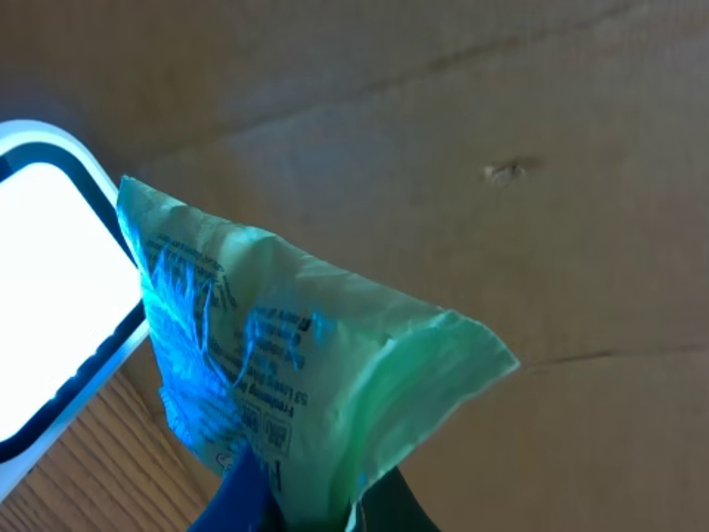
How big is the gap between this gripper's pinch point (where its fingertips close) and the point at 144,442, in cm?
22.0

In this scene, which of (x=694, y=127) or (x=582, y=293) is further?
(x=582, y=293)

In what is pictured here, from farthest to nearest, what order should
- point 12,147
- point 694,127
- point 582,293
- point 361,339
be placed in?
point 582,293
point 694,127
point 12,147
point 361,339

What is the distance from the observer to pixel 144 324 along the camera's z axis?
0.566 feet

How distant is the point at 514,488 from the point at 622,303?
0.411ft

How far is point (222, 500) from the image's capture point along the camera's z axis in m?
0.060

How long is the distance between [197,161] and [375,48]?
9.2 centimetres

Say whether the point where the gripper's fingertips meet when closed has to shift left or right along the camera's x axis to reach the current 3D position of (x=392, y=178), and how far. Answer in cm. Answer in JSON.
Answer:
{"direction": "right", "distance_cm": 2.2}

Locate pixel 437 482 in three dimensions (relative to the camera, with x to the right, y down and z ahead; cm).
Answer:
(4.7, 12.4, 27.8)

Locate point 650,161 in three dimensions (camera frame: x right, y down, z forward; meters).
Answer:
(0.107, -0.038, 0.180)

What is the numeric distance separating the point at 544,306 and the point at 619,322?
0.103ft

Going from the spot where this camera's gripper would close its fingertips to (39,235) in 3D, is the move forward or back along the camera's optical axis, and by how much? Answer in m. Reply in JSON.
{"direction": "forward", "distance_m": 0.049}

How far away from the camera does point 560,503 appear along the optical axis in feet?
0.879

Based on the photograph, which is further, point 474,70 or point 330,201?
point 330,201

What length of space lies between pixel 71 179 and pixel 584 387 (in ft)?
0.758

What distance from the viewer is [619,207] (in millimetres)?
189

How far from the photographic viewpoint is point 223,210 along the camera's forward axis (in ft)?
0.725

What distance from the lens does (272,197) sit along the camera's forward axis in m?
0.214

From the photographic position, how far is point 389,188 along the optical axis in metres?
0.203

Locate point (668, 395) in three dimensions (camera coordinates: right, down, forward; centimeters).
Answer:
(14.1, 5.8, 22.4)

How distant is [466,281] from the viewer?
216 millimetres

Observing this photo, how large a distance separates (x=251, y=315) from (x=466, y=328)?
0.034 metres

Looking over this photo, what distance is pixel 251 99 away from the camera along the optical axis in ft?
0.641

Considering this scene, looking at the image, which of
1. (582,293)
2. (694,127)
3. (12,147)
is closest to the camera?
(12,147)

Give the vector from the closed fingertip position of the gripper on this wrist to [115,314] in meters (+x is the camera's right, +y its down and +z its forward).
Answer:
(-0.078, -0.017, 0.070)

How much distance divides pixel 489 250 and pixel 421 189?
1.54 inches

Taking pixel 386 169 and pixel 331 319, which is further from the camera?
pixel 386 169
